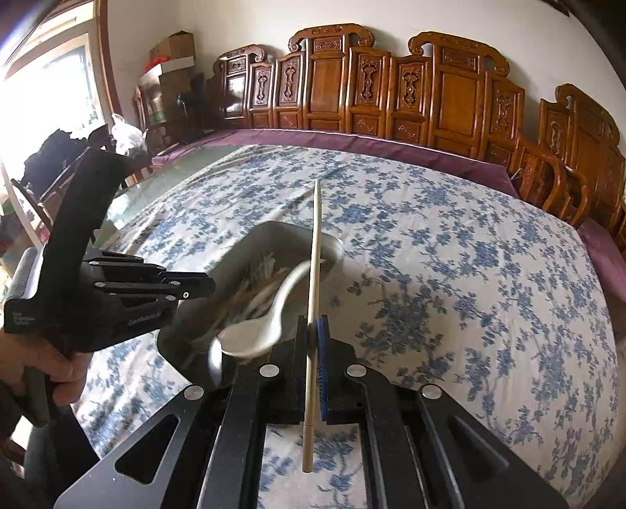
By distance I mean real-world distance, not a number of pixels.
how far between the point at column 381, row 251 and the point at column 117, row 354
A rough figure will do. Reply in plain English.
Just about 396 millimeters.
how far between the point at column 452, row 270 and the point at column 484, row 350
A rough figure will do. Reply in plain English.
Just about 124 millimeters.
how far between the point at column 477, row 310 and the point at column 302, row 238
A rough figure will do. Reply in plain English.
Just about 240 millimeters.
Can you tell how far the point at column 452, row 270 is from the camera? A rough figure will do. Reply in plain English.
The depth is 294 millimeters.
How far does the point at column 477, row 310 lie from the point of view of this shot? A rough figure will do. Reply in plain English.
I'd say 244 millimeters.
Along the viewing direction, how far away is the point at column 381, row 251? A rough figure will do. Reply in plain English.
Maybe 328 millimeters.
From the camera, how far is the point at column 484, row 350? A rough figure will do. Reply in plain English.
Roughly 207 millimeters.
